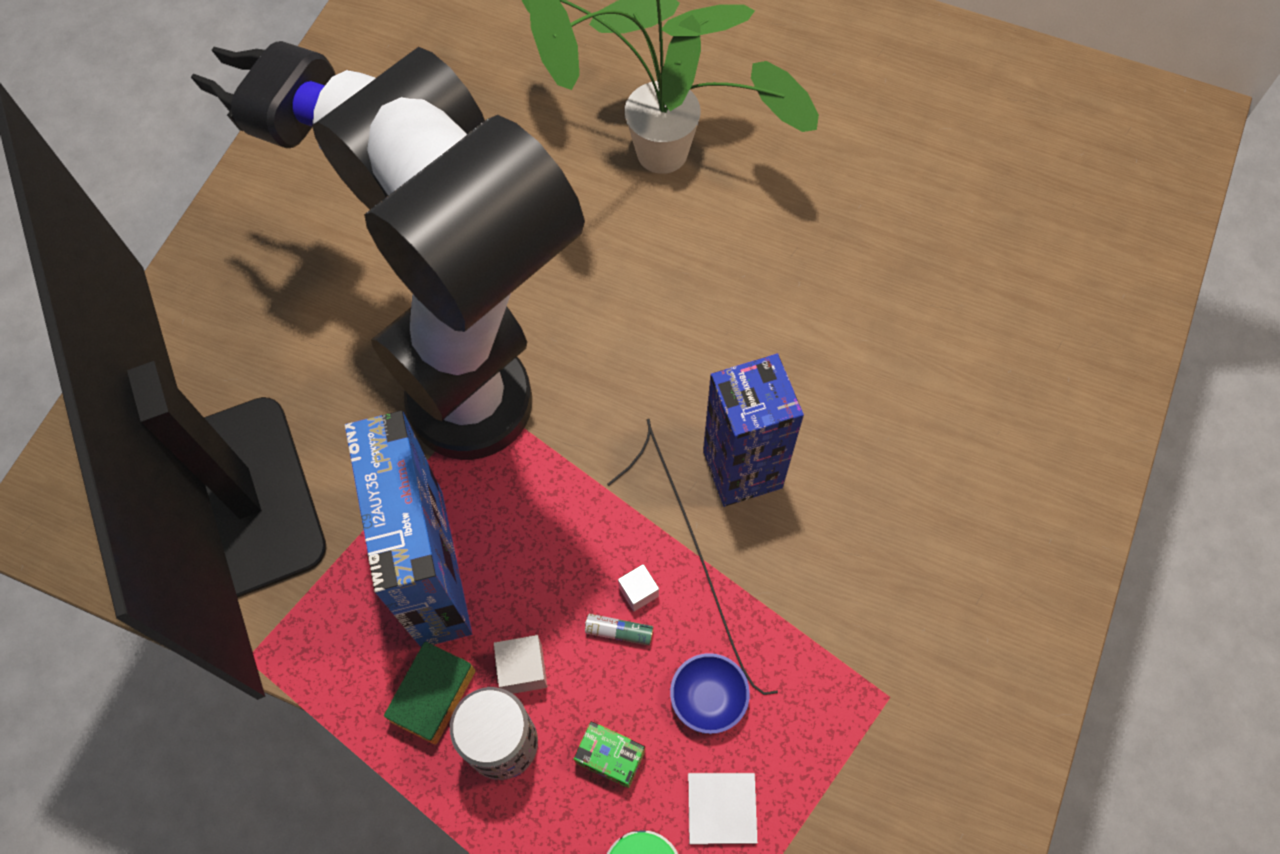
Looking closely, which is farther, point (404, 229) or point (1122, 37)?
point (1122, 37)

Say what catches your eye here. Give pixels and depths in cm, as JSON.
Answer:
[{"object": "tile", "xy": [722, 808], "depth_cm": 116.1}, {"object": "box", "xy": [407, 530], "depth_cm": 105.2}]

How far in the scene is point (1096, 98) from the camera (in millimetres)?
1511

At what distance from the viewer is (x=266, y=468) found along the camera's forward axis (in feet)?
4.30

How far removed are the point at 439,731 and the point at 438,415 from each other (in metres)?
0.32

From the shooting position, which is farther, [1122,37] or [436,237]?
[1122,37]

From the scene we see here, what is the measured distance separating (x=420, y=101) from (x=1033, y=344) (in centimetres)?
76.5

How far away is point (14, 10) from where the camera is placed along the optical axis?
2.65m

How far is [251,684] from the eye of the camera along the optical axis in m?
1.08

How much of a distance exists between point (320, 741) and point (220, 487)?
0.94 metres

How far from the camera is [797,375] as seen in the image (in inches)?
53.52

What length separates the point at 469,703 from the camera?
3.626ft

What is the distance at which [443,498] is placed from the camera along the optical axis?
1300 millimetres

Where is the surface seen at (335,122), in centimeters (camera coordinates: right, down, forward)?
(-26.6, -26.6, 102.0)

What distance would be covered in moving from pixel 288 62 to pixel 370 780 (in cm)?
128.9

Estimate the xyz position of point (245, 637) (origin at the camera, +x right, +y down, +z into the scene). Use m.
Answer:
(-0.379, 0.202, 1.120)

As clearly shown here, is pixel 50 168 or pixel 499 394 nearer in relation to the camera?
pixel 50 168

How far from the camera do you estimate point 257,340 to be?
54.59 inches
